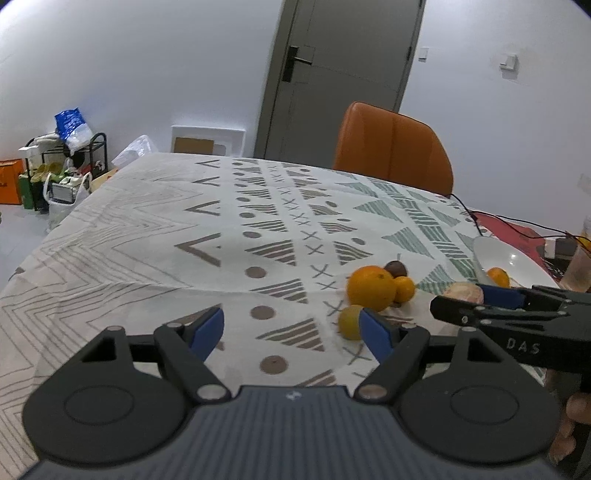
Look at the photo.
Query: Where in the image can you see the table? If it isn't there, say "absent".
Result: column 185, row 229
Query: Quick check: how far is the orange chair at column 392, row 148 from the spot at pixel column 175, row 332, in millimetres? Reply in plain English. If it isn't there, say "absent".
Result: Roughly 884 mm in a straight line.
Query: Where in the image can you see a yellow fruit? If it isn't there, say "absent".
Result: column 349, row 321
